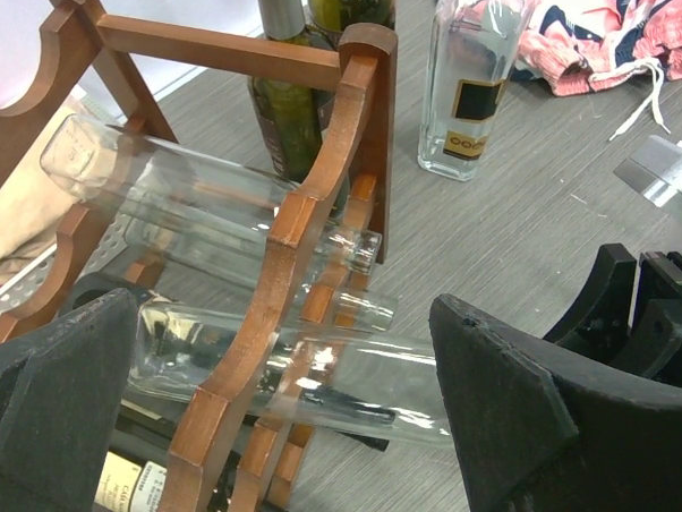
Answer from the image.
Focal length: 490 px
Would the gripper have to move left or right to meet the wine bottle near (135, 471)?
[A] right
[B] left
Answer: B
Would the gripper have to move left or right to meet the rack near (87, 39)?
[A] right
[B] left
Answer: B
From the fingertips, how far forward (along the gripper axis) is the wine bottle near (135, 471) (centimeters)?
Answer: 1.7 centimeters
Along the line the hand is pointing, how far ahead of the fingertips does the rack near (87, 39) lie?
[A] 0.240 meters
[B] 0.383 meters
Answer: A
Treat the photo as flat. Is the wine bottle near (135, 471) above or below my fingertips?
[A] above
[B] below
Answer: B
